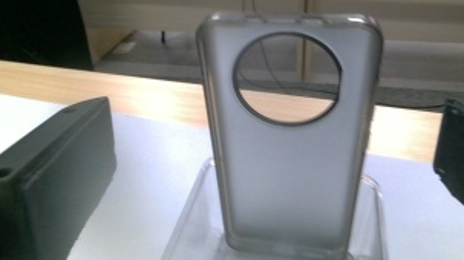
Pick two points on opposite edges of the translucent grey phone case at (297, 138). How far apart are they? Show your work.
Actual size ≈ 8.0 cm
Edge pixels: (212, 138), (366, 138)
Size in pixels = 366 - 212 = 154 px
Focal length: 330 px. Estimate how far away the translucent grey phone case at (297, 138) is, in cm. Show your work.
Distance = focal length × actual size / size in pixels = 330 × 8.0 / 154 = 17.1 cm
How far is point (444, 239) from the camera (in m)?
0.224
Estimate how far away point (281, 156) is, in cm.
18.2
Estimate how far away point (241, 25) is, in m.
0.143
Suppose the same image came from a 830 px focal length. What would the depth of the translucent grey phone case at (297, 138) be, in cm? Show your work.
Distance = focal length × actual size / size in pixels = 830 × 8.0 / 154 = 43.1 cm
